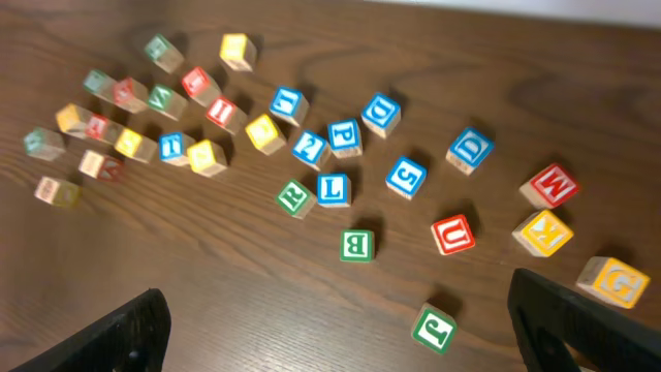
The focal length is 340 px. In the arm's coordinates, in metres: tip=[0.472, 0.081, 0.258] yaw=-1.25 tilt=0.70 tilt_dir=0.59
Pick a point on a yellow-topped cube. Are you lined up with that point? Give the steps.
Yellow-topped cube: at (262, 130)
Where the gripper would land if lowered vertically: (384, 279)
Gap right in the image: about -0.126 m
Gap up in the image: about 0.158 m
Image right, in the arm's axes = (cos(yaw), sin(yaw)) = (cos(-1.25), sin(-1.25)) = (0.315, -0.949)
Image up, in the arm's axes = (-sin(yaw), cos(yaw)) = (0.949, 0.315)
Move = gap right * image right + gap up * image up = -0.126 * (0.315, -0.949) + 0.158 * (0.949, 0.315) = (0.110, 0.169) m
New position = tip + move = (0.472, 0.081) + (0.110, 0.169) = (0.582, 0.250) m
Length of the move = sqrt(0.110^2 + 0.169^2) = 0.202 m
Lined up (within 0.02 m)? 0.202 >= 0.02, so no
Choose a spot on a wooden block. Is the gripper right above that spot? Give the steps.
Wooden block: at (611, 280)
Where the gripper would land if lowered vertically: (384, 279)
Gap right in the image: about 0.187 m
Gap up in the image: about 0.002 m
Image right, in the arm's axes = (cos(yaw), sin(yaw)) = (cos(-1.25), sin(-1.25)) = (0.315, -0.949)
Image up, in the arm's axes = (-sin(yaw), cos(yaw)) = (0.949, 0.315)
Move = gap right * image right + gap up * image up = 0.187 * (0.315, -0.949) + 0.002 * (0.949, 0.315) = (0.061, -0.177) m
New position = tip + move = (0.472, 0.081) + (0.061, -0.177) = (0.533, -0.096) m
Length of the move = sqrt(0.061^2 + (-0.177)^2) = 0.187 m
Lined up (within 0.02 m)? 0.187 >= 0.02, so no
